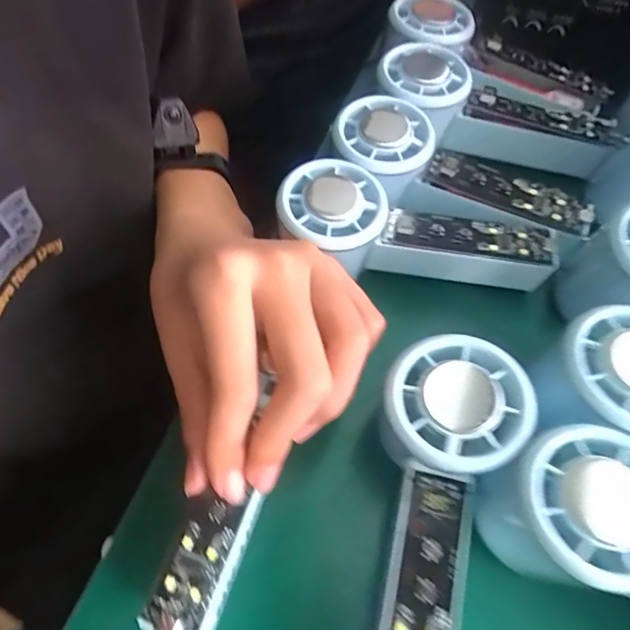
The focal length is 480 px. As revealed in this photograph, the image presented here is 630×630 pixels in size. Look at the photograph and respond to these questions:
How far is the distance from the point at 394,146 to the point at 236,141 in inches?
8.08

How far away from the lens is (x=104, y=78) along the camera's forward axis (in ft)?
0.837

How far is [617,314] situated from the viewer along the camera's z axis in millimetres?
220

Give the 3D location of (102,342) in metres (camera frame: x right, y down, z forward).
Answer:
(-0.138, 0.018, 0.296)

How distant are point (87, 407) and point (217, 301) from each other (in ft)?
0.534

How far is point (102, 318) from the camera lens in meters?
0.297

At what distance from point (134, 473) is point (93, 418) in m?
0.044

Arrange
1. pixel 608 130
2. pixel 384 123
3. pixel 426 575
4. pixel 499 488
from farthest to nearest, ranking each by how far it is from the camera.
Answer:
pixel 608 130 → pixel 384 123 → pixel 499 488 → pixel 426 575

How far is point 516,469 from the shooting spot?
0.611 feet

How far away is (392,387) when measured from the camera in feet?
0.666

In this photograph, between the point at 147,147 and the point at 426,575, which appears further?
the point at 147,147

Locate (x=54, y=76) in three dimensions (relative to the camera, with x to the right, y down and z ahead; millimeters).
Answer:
(-130, -118, 233)

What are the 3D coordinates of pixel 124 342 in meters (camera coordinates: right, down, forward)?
(-0.125, 0.018, 0.302)

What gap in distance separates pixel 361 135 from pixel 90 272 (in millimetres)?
185

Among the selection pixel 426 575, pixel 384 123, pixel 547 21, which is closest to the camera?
pixel 426 575

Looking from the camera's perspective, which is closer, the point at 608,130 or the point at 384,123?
the point at 384,123

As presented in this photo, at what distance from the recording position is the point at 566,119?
12.73 inches

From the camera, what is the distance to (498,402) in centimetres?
19.9

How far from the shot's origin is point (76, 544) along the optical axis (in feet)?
0.862

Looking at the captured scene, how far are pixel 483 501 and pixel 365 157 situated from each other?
186 millimetres

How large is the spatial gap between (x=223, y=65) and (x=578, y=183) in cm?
28.0

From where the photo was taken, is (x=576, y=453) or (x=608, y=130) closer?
(x=576, y=453)

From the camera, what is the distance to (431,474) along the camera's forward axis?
0.204 m
